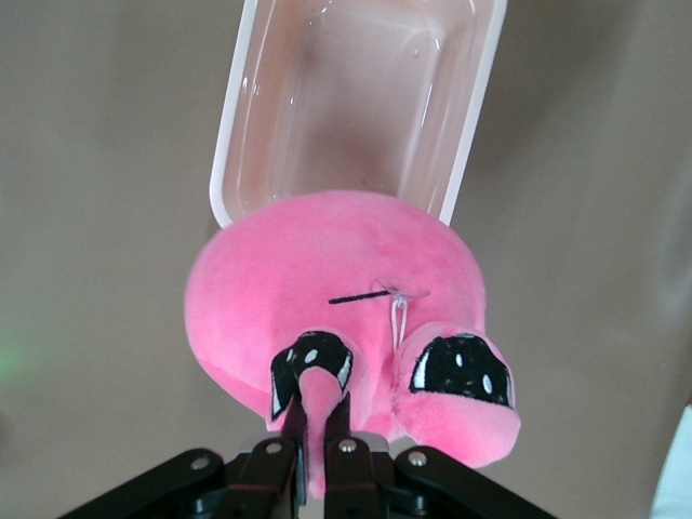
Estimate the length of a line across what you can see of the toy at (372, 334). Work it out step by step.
True size ≈ 14.1 cm
Opposite edges: (202, 366), (483, 314)
Size in the image = √((483 − 202)² + (366 − 314)²) = 286 px
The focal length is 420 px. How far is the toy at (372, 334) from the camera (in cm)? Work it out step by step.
Depth = focal length × true size / size in the image = 420 × 14.1 / 286 = 20.7 cm
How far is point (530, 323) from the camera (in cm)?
56.7
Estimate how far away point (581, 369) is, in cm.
58.0
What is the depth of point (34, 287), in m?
0.54
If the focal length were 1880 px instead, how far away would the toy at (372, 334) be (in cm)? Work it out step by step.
Depth = focal length × true size / size in the image = 1880 × 14.1 / 286 = 92.7 cm
